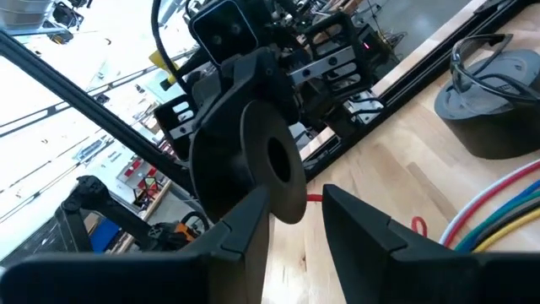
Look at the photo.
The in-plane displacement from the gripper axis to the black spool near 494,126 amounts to 22.7 cm to the right and 2.1 cm down.
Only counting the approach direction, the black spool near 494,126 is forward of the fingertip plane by 18.0 cm.
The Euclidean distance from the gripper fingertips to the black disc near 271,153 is 4.5 cm.
